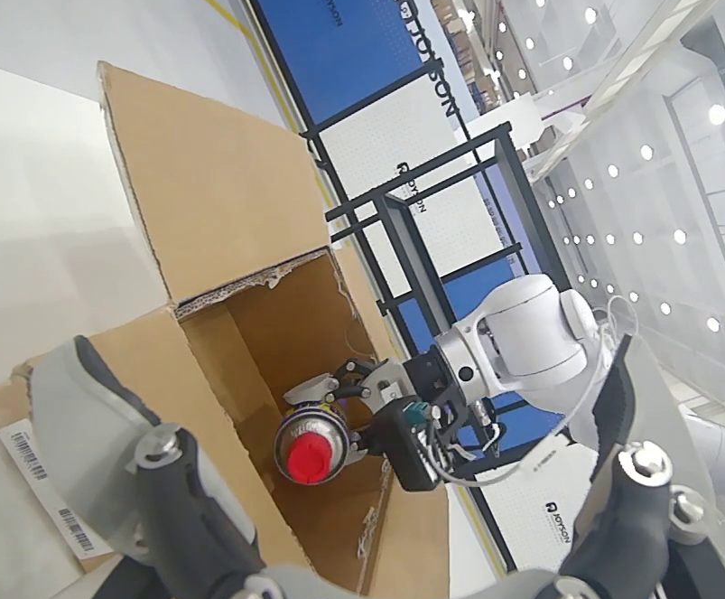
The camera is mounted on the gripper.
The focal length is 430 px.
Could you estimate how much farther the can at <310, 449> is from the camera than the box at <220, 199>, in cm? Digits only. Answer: 6.7
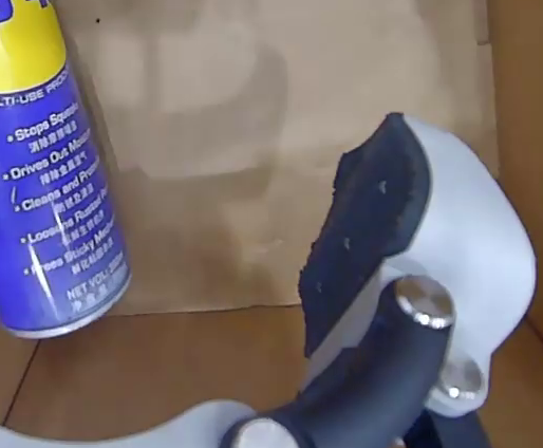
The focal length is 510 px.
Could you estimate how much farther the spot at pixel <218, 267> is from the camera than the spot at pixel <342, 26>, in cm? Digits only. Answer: 5.4
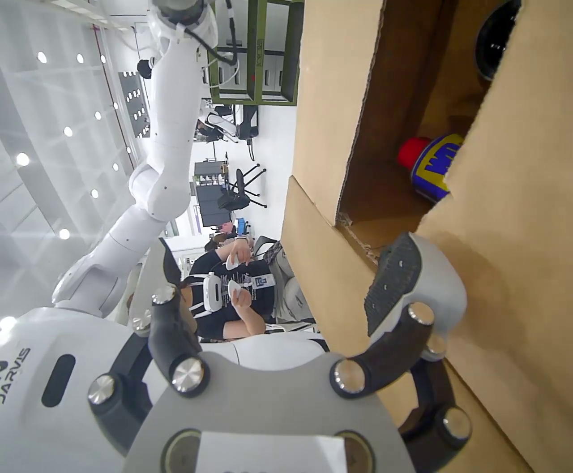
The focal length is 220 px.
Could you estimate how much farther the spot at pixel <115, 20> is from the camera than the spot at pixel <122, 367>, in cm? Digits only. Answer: 444.5
